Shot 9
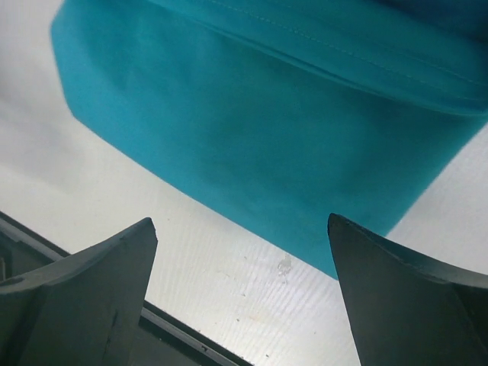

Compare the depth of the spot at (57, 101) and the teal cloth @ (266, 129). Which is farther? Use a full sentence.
Given the spot at (57, 101) and the teal cloth @ (266, 129), the farther one from the lens is the spot at (57, 101).
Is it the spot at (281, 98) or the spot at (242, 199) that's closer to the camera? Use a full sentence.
Between the spot at (281, 98) and the spot at (242, 199), the lens is nearest to the spot at (281, 98).
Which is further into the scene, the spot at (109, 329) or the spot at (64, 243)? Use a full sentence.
Of the spot at (109, 329) and the spot at (64, 243), the one with the larger depth is the spot at (64, 243).
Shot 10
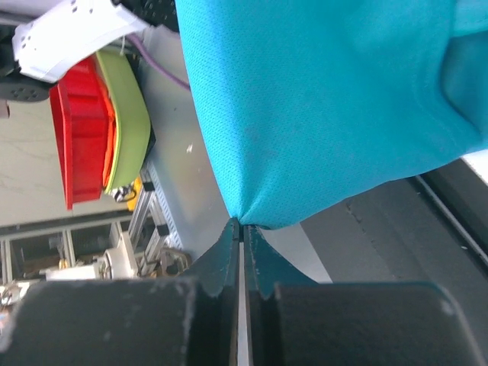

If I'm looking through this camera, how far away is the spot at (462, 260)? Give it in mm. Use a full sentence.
The spot at (462, 260) appears at a camera distance of 219 millimeters.
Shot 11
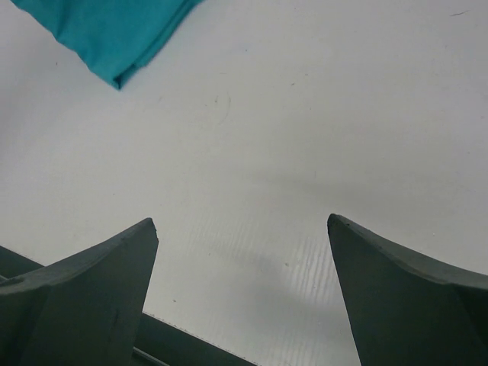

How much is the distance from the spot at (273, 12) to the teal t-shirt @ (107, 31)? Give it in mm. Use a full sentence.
The real-world distance between the spot at (273, 12) and the teal t-shirt @ (107, 31) is approximately 212 millimeters.
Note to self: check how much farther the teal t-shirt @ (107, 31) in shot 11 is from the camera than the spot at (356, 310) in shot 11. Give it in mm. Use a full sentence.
Measured from the camera, the teal t-shirt @ (107, 31) in shot 11 sits behind the spot at (356, 310) in shot 11 by 262 millimeters.
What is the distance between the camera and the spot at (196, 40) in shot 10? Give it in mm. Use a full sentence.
The spot at (196, 40) in shot 10 is at a depth of 132 millimeters.
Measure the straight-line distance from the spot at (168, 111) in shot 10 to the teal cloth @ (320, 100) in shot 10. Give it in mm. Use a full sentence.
The direct distance between the spot at (168, 111) in shot 10 and the teal cloth @ (320, 100) in shot 10 works out to 520 millimeters.
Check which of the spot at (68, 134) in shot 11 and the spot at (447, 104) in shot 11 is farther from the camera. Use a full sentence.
Of the spot at (68, 134) in shot 11 and the spot at (447, 104) in shot 11, the one with the larger depth is the spot at (68, 134) in shot 11.
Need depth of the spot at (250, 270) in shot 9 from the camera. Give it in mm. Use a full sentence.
The z-distance from the camera to the spot at (250, 270) in shot 9 is 236 millimeters.
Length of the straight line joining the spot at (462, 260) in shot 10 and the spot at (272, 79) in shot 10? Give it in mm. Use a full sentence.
Between the spot at (462, 260) in shot 10 and the spot at (272, 79) in shot 10, the distance is 197 millimeters.
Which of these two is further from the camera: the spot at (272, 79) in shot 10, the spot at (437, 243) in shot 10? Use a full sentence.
Between the spot at (437, 243) in shot 10 and the spot at (272, 79) in shot 10, the one that lies farther from the camera is the spot at (437, 243) in shot 10.
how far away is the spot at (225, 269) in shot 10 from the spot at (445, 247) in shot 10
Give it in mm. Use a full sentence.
The distance separating the spot at (445, 247) in shot 10 and the spot at (225, 269) in shot 10 is roughly 216 millimeters.
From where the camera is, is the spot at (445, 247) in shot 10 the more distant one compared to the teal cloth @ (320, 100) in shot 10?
yep
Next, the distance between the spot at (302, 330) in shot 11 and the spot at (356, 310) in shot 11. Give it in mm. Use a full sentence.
The vector from the spot at (302, 330) in shot 11 to the spot at (356, 310) in shot 11 has a length of 146 millimeters.
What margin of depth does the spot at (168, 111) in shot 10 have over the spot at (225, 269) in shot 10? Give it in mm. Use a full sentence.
The range offset of the spot at (168, 111) in shot 10 beyond the spot at (225, 269) in shot 10 is 541 millimeters.
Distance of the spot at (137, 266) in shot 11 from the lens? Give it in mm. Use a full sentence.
The depth at the spot at (137, 266) in shot 11 is 122 millimeters.
